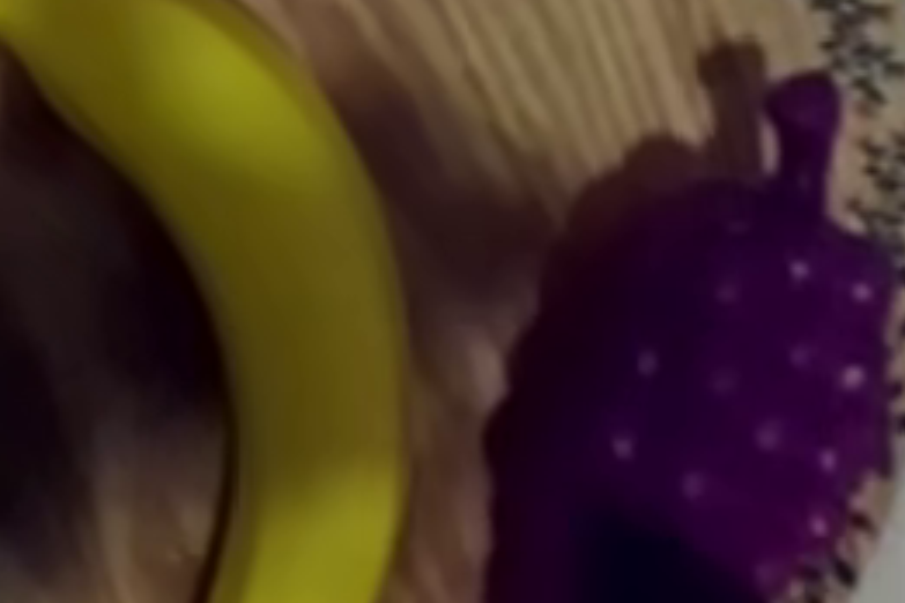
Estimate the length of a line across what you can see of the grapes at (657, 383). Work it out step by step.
True span ≈ 7.4 cm
Endpoints: (563, 273), (818, 571)
Span in pixels = √((818 − 563)² + (571 − 273)²) = 392 px
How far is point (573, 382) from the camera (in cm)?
23.4
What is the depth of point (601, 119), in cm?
25.6
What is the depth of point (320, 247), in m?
0.209
